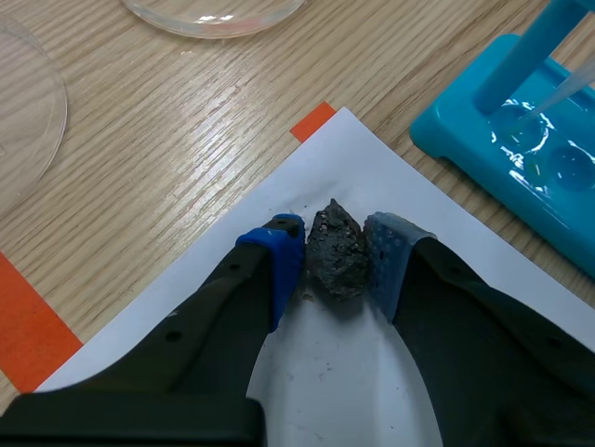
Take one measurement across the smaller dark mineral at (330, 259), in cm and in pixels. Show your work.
True size ≈ 2.3 cm
Edges: (313, 276), (361, 232)
Apparent size = sqrt((361 - 313)^2 + (276 - 232)^2) = 65 px
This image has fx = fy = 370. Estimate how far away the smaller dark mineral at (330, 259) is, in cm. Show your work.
Depth = focal length * true size / apparent size = 370 * 2.3 / 65 = 13.1 cm
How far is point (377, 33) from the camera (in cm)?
14.9
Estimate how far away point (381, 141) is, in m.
0.134
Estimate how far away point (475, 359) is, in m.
0.082
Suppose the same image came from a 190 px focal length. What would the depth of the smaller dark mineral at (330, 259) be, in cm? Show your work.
Depth = focal length * true size / apparent size = 190 * 2.3 / 65 = 6.7 cm
